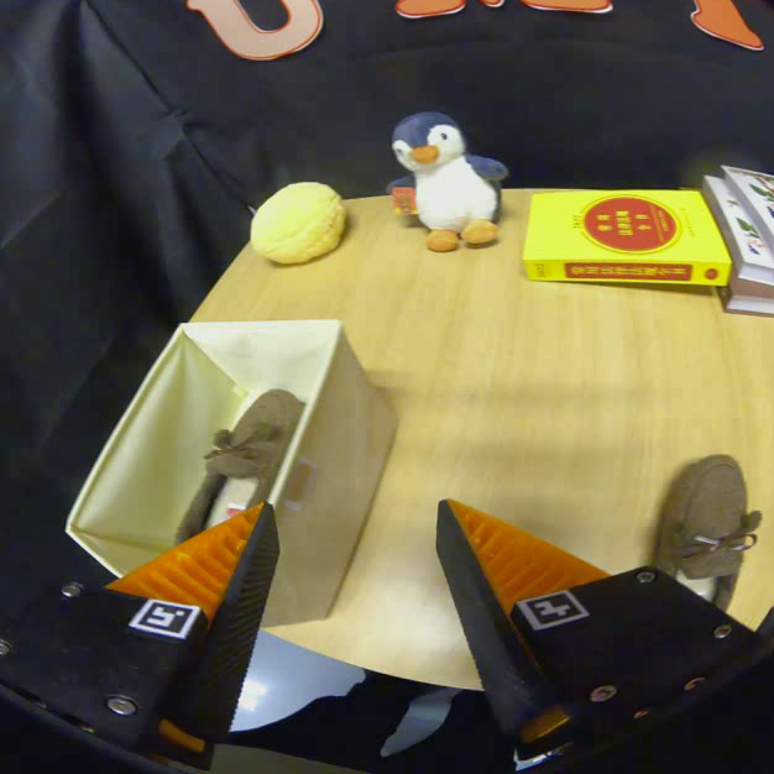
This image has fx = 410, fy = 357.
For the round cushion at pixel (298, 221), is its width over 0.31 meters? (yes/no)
No
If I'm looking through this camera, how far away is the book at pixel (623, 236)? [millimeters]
~404 millimeters
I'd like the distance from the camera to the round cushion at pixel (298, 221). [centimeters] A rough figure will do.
~62 centimeters
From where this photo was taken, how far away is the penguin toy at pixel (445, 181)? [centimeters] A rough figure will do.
~52 centimeters
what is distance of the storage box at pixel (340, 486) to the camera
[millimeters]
~299 millimeters
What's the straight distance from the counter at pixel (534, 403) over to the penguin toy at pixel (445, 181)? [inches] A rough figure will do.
~14 inches
